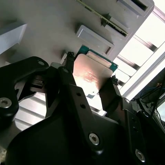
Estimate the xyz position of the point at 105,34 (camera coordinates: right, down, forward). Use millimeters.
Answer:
(34, -71, 201)

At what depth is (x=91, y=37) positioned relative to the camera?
0.638ft

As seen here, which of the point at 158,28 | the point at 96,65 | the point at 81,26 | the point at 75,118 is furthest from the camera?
the point at 158,28

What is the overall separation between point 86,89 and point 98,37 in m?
0.08

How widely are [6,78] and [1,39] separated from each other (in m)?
0.09

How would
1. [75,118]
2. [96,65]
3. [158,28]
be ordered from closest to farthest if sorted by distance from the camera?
[75,118] < [96,65] < [158,28]

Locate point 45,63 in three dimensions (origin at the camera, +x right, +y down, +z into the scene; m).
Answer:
(-0.030, -0.015, 0.108)

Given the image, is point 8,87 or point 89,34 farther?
point 89,34

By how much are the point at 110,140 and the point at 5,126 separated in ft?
0.17

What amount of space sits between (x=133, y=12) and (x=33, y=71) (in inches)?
6.33

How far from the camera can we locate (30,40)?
0.675ft

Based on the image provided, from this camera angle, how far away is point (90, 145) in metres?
0.06

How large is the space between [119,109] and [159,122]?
1.14 metres

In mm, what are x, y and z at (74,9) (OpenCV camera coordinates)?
(-11, -99, 184)

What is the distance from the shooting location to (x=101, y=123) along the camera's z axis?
0.08 meters

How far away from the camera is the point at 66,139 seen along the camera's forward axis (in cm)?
6.5

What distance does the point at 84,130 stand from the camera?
6.3cm

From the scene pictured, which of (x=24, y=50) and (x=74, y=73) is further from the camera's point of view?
(x=24, y=50)

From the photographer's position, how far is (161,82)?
49.63 inches

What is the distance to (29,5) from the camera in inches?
7.11

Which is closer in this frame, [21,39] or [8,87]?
[8,87]

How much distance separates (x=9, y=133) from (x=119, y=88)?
22.6cm

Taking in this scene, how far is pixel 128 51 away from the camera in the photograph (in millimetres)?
223
